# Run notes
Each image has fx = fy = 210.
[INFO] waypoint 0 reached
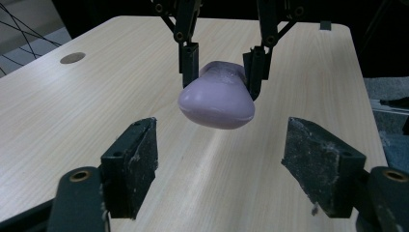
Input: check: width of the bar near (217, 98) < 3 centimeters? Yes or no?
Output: no
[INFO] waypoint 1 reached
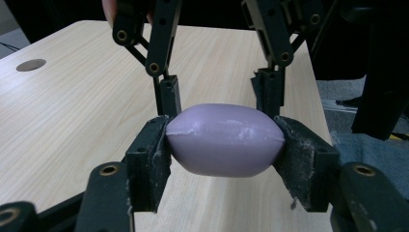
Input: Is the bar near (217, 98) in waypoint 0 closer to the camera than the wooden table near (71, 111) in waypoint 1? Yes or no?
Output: yes
